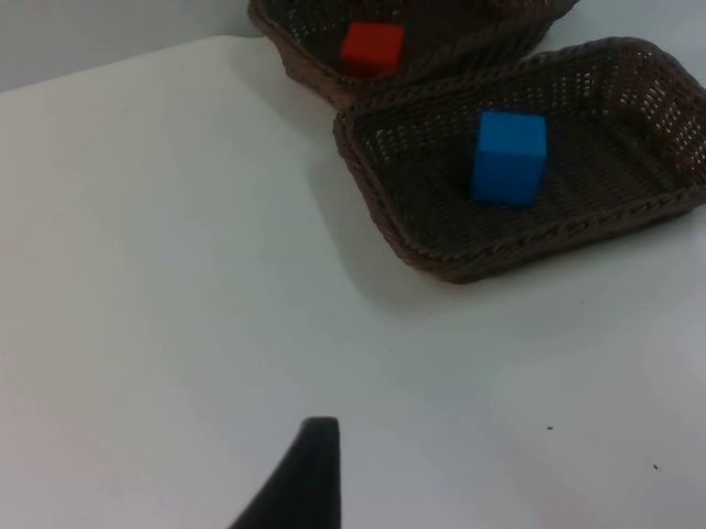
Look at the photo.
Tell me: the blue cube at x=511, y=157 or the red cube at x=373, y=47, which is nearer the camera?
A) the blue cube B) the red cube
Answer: A) the blue cube
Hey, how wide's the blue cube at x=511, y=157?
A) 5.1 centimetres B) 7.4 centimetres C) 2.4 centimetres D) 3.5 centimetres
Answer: A) 5.1 centimetres
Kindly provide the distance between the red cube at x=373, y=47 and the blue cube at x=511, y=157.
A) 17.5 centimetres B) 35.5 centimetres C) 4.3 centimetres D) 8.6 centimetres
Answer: A) 17.5 centimetres
